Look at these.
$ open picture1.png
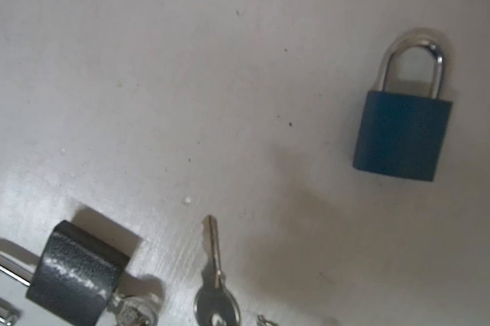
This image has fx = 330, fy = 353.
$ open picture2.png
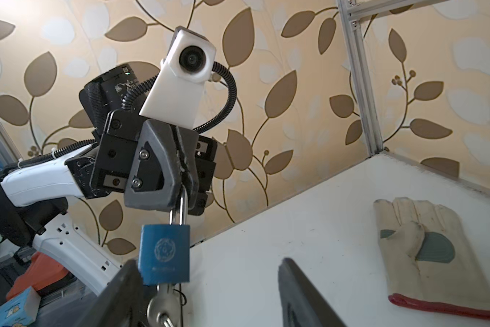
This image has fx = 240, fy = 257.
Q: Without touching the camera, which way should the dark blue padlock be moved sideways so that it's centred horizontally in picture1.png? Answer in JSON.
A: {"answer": "left"}
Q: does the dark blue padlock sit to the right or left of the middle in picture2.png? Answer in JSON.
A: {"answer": "left"}
